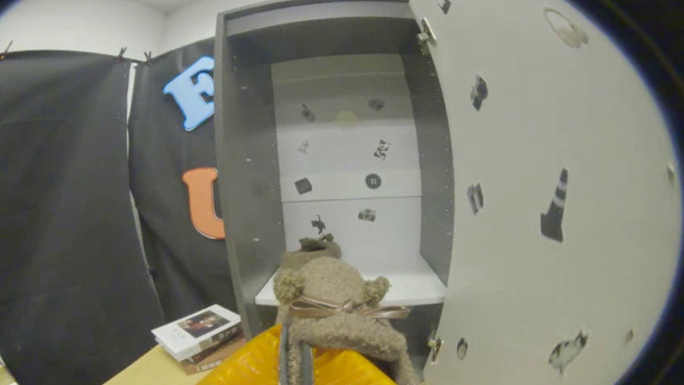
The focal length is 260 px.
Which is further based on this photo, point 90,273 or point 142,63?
point 142,63

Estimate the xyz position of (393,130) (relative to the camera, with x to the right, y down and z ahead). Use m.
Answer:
(0.132, -0.176, 0.632)

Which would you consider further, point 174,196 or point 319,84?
point 174,196

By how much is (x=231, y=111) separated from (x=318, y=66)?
36.7cm

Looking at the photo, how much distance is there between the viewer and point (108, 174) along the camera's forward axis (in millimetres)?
721

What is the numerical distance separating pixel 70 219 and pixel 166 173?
0.452 m

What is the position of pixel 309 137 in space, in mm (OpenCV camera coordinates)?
(-77, -159, 641)

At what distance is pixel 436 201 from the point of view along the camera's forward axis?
1.671 ft

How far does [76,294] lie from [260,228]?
847 mm

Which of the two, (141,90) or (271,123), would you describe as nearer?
(271,123)

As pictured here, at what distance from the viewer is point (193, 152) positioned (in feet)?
2.775

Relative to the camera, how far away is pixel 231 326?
59.7 centimetres

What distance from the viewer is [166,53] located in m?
0.831

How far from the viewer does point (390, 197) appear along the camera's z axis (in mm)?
637

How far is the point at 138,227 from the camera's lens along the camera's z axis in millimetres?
846

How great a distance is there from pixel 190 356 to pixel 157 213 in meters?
0.650

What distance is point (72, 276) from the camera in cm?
50.0

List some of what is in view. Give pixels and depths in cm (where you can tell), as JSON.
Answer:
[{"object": "fuzzy tan shoe", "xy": [340, 304]}, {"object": "shoe cabinet", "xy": [249, 195], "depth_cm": 45.0}, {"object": "cabinet door", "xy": [543, 170]}]
